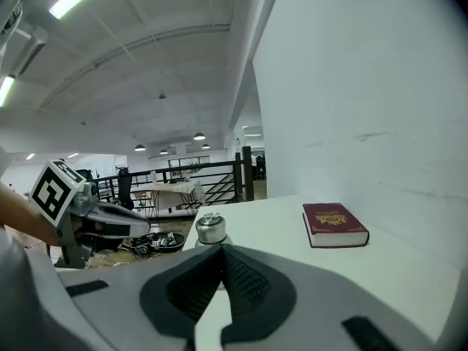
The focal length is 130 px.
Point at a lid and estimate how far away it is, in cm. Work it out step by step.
Position in the image: (209, 223)
Endpoints: (196, 229), (225, 227)
Size in pixels = sqrt((225 - 196)**2 + (229 - 227)**2) = 29 px
Real size ~ 4.9 cm
Distance = focal length * real size / size in pixels = 130 * 4.9 / 29 = 22.0 cm
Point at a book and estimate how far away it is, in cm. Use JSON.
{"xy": [335, 225], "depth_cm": 27.5}
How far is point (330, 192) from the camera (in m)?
0.48
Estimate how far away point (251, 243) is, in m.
0.35
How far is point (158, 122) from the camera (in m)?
4.95
